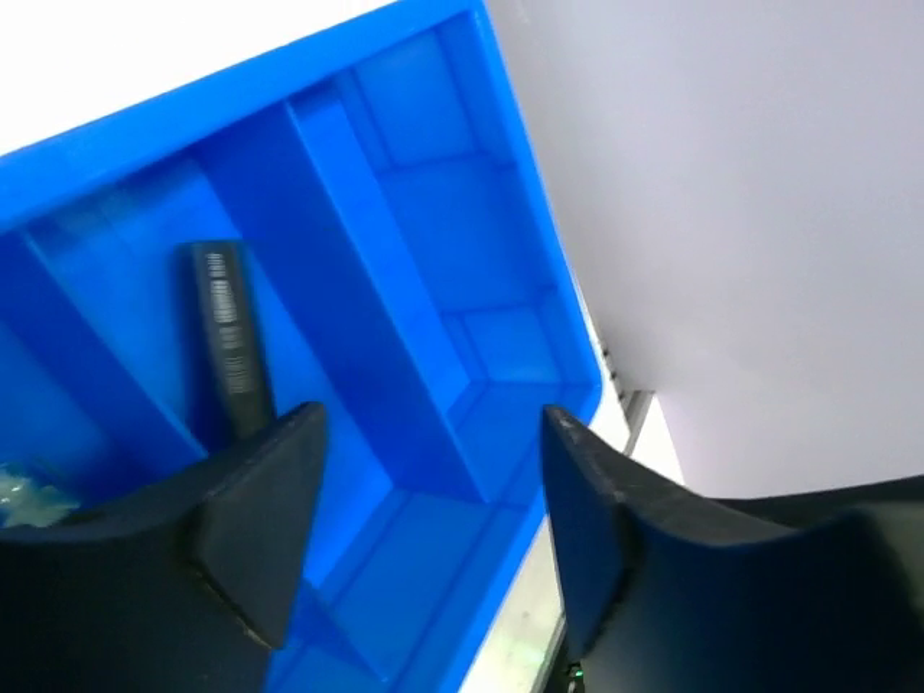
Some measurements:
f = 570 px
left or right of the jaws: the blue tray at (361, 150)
left

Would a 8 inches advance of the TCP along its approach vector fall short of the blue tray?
no

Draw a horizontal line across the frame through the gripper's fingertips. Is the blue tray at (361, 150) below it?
no

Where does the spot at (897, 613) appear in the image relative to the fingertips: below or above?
below

